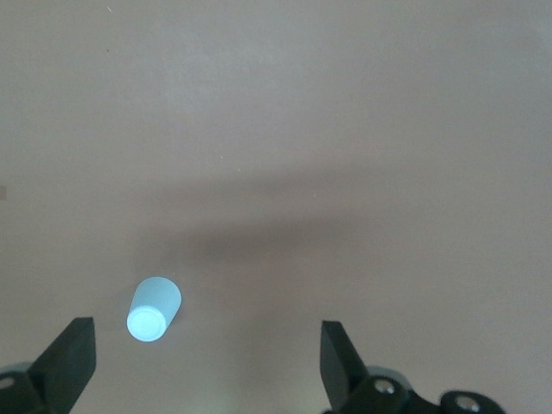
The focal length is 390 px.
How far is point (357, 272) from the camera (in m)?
0.62
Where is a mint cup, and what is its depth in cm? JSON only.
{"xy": [156, 303], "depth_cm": 55.6}
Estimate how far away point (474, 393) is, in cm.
10.5
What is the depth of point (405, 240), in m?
0.61
